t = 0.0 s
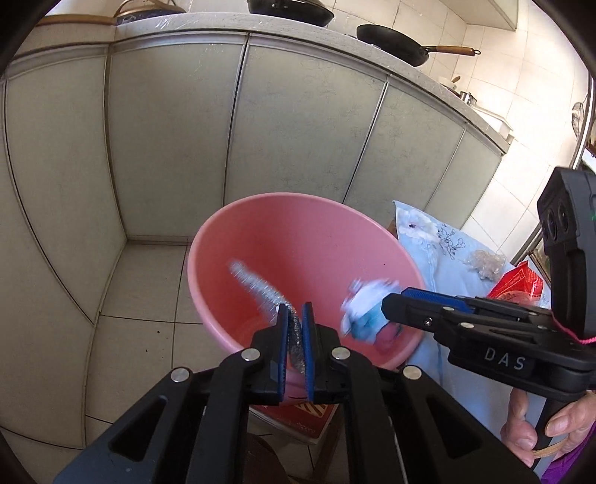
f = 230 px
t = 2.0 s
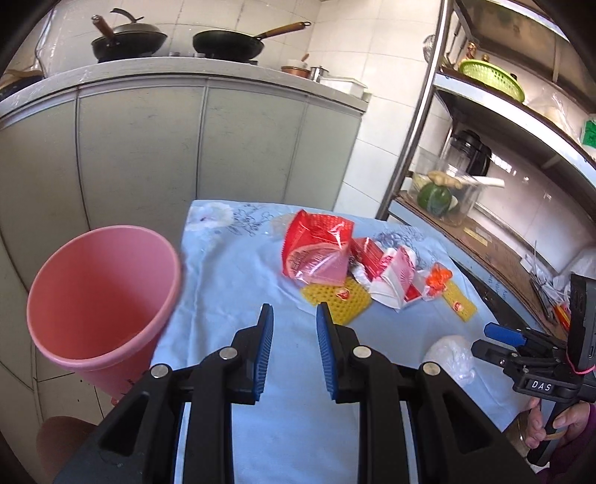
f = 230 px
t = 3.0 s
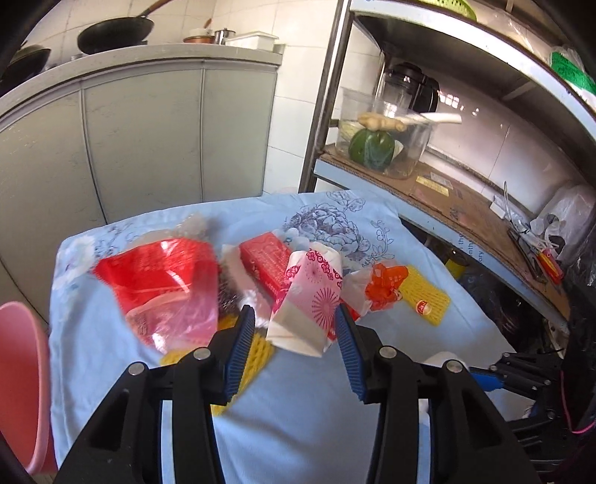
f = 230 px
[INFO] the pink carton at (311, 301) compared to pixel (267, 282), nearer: the pink carton at (311, 301)
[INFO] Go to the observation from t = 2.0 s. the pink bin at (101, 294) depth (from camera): 26.8 cm
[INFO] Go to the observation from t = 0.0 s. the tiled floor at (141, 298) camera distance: 59.5 cm
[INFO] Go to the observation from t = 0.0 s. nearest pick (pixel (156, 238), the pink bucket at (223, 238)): the pink bucket at (223, 238)
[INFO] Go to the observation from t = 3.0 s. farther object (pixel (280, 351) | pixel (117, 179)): pixel (117, 179)
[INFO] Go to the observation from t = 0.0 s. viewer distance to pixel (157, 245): 74.6 cm
